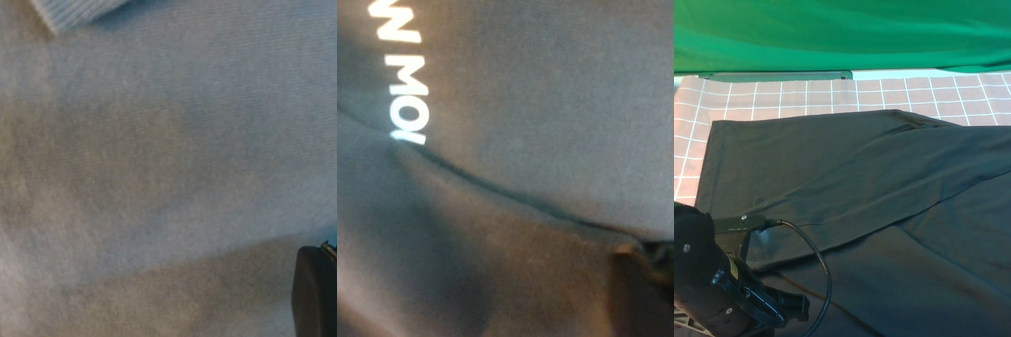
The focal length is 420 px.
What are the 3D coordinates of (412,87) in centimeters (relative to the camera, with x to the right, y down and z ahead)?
(-2.2, -2.0, 10.2)

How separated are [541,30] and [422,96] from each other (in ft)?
0.106

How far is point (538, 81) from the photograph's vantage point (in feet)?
0.338

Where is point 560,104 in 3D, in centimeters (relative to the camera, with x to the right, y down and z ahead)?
(1.4, -1.6, 10.7)

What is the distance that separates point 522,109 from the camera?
10.7 centimetres

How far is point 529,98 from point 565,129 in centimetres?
1.3

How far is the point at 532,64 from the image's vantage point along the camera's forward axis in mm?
100

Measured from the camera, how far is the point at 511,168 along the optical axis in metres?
0.116

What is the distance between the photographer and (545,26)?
0.312 ft

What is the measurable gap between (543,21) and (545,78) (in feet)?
0.045

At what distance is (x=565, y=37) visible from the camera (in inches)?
3.82

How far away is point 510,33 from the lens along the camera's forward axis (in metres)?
0.095

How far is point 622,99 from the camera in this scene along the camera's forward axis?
0.352 ft

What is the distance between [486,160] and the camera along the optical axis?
0.114m

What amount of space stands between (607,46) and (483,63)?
29mm

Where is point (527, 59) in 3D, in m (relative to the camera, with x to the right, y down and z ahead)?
(0.005, -0.025, 0.099)

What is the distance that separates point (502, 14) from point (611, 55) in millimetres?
28
